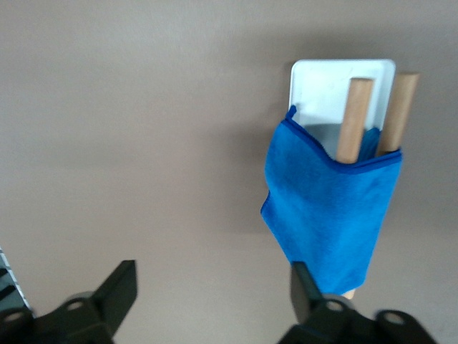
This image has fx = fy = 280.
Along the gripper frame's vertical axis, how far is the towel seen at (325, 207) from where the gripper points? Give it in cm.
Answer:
up: 2.9
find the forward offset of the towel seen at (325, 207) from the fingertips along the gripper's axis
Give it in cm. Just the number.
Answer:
7.3
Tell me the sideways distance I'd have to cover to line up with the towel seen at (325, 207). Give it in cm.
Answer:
right: 9.0
